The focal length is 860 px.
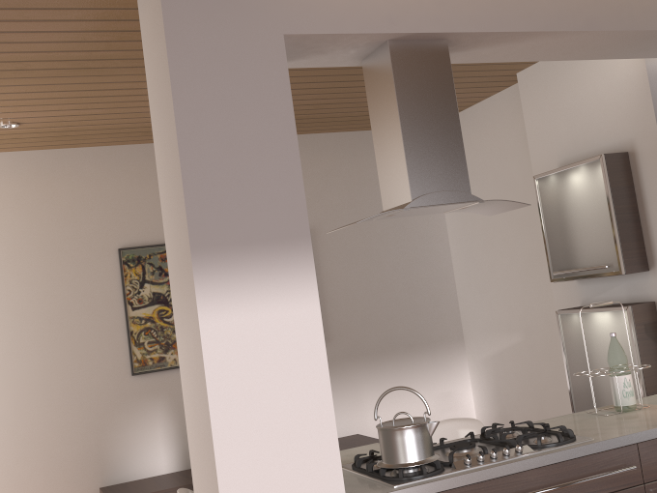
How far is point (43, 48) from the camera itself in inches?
138

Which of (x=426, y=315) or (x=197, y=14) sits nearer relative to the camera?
(x=197, y=14)

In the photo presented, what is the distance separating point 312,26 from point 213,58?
0.38m

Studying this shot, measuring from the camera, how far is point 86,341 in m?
5.37

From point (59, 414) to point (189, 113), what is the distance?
3153mm

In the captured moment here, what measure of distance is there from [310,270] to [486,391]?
360 centimetres

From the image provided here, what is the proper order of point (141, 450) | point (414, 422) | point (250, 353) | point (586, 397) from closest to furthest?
point (250, 353) → point (414, 422) → point (586, 397) → point (141, 450)

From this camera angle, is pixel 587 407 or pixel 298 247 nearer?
pixel 298 247

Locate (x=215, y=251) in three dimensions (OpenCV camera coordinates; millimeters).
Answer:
(-353, 16, 2704)

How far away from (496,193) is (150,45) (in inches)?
127

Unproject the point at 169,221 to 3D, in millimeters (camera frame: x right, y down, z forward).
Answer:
(-543, -85, 2941)

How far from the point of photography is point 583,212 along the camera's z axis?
14.3ft

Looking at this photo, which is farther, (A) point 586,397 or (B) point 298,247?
(A) point 586,397

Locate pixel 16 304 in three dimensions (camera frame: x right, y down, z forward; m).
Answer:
(-1.88, 0.34, 5.25)

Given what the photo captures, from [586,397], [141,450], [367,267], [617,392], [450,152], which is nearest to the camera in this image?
[450,152]

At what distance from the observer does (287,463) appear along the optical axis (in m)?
2.71

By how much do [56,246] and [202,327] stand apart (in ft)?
9.86

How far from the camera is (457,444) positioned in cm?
319

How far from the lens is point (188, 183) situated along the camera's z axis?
2695 millimetres

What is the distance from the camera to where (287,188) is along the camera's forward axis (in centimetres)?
281

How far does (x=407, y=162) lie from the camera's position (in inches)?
120

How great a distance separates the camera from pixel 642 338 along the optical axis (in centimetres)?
414

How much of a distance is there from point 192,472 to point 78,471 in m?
2.59
